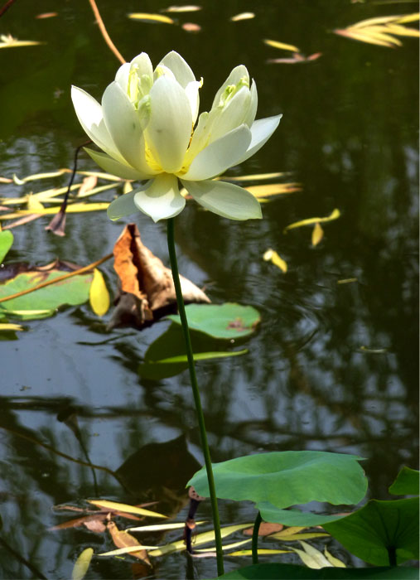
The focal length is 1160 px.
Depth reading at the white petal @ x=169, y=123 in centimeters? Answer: approximately 111 cm
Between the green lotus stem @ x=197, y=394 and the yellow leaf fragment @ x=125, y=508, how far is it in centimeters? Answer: approximately 33 cm
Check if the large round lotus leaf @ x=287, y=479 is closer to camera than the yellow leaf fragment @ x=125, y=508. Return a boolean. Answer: true
